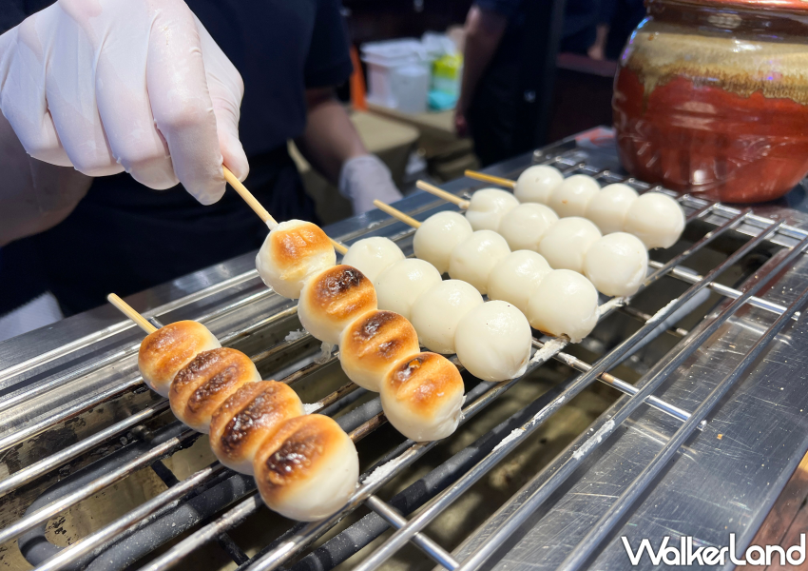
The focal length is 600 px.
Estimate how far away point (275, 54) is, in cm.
58.8
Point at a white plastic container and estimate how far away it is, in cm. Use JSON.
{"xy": [398, 74], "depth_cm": 131.4}
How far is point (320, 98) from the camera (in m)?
0.781
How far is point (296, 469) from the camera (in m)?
0.252
